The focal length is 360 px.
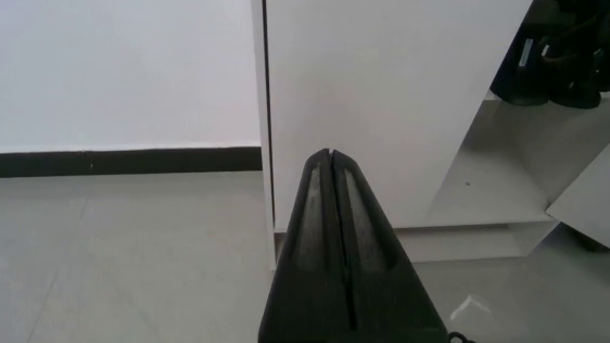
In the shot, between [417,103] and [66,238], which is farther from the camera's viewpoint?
[66,238]

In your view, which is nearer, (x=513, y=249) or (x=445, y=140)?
(x=445, y=140)

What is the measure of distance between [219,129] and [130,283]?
0.945 ft

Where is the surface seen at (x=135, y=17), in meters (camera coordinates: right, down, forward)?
(-0.231, -0.209, 0.473)

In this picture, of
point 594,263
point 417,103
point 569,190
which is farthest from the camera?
point 594,263

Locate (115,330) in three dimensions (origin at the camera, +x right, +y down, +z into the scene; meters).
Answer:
(-0.275, 0.231, 0.499)

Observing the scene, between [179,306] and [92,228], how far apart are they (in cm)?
21.8

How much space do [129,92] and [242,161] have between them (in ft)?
0.720

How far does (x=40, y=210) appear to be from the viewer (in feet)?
2.006

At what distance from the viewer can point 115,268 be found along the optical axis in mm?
556

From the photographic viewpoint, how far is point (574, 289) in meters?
0.581

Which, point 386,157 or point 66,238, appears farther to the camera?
point 66,238

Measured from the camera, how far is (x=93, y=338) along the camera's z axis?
1.609 feet

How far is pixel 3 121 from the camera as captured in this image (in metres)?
0.567

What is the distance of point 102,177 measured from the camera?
65.8 cm

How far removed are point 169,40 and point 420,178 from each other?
39.1 centimetres

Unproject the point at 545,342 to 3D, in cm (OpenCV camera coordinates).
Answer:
(36.5, 26.0, 52.5)

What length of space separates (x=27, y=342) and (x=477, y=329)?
2.167 ft

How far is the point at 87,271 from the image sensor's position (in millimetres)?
550

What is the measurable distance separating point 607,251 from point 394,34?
64.0cm

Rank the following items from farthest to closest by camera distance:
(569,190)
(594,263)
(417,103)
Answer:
(594,263)
(569,190)
(417,103)

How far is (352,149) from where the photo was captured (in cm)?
37.1

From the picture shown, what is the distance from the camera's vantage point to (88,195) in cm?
63.3
